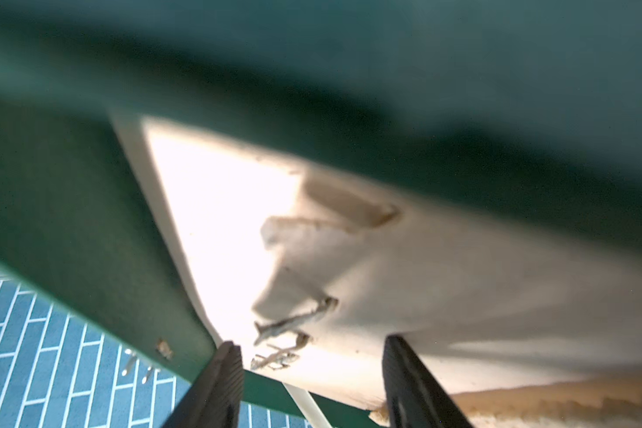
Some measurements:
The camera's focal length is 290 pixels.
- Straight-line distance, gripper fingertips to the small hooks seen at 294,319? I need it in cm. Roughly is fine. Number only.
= 1
